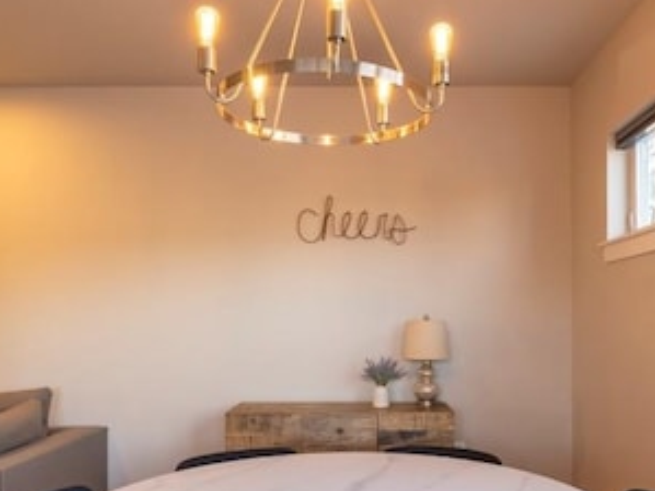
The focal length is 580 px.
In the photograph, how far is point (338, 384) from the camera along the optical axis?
3.44m

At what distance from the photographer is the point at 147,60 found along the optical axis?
3367 millimetres

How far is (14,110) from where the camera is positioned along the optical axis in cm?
380

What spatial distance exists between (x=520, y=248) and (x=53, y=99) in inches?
117

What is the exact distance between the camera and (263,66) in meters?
1.60

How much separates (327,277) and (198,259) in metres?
0.79

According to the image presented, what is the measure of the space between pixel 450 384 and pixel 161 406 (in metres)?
1.77

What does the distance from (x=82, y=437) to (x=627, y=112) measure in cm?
330

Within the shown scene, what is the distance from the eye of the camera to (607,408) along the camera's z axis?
2.78m

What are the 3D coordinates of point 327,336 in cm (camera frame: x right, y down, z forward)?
(1, 57, 349)

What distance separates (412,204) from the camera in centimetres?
354

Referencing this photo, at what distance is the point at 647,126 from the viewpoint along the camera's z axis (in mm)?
2699

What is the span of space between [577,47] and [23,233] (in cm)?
334

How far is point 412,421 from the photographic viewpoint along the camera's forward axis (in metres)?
2.95

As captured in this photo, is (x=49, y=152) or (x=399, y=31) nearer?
(x=399, y=31)

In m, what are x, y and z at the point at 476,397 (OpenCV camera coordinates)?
(0.92, 0.94, 3.36)

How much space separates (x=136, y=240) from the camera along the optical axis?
144 inches

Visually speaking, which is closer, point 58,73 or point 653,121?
point 653,121

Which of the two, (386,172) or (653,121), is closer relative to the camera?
(653,121)

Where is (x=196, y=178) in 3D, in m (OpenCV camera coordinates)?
(-0.78, -0.37, 3.68)

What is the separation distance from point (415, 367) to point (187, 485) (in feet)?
6.59
